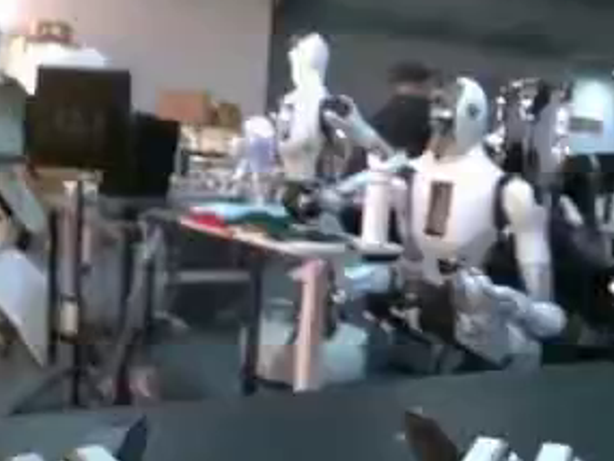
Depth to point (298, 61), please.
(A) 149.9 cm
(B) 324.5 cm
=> B
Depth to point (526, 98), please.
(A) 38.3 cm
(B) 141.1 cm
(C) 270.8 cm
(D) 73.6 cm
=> C
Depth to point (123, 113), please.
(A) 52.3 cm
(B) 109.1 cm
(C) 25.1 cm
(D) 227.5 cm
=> D
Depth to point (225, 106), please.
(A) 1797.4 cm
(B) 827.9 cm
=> B
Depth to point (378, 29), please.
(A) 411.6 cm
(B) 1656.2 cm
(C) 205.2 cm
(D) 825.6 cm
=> D
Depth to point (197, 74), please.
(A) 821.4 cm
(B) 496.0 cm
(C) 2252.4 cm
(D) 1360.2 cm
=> A
